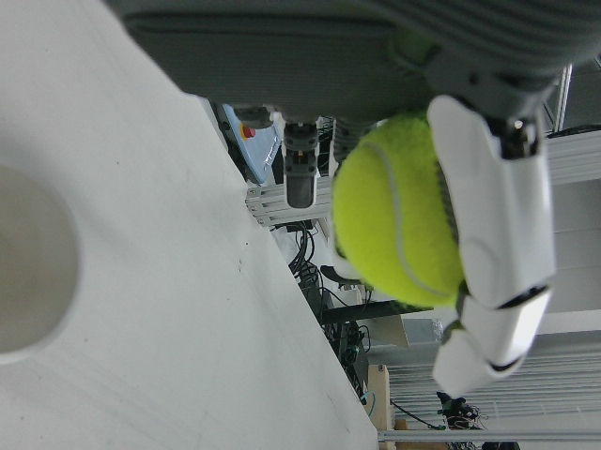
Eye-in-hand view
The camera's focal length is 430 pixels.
Seen from the camera, the point at (524, 130) lies at a depth of 8 cm.
From the viewpoint of this photo, the point at (419, 79) is 9 cm away.
The z-distance from the camera to the point at (473, 242) is 9 cm.
The distance from the camera to the point at (394, 249) is 11 cm.
From the viewpoint of this photo, the point at (222, 49) is 8 cm away.
